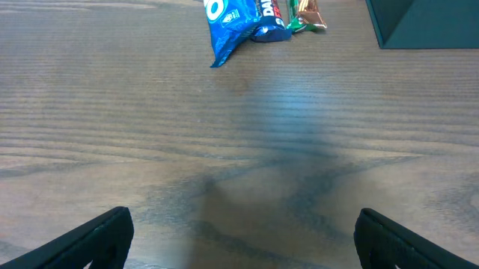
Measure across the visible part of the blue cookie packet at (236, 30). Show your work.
Real size ≈ 3.9 cm
Edge pixels: (211, 33), (256, 28)
Size in pixels = √((256 - 211)² + (33 - 28)²) = 45 px
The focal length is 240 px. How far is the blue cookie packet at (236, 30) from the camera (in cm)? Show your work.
Distance = focal length · real size / size in pixels = 240 · 3.9 / 45 = 20.8 cm
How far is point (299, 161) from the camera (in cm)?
18.5
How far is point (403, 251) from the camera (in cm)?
6.7
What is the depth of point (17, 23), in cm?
26.3
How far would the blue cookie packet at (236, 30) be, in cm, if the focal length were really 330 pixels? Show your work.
Distance = focal length · real size / size in pixels = 330 · 3.9 / 45 = 28.6 cm
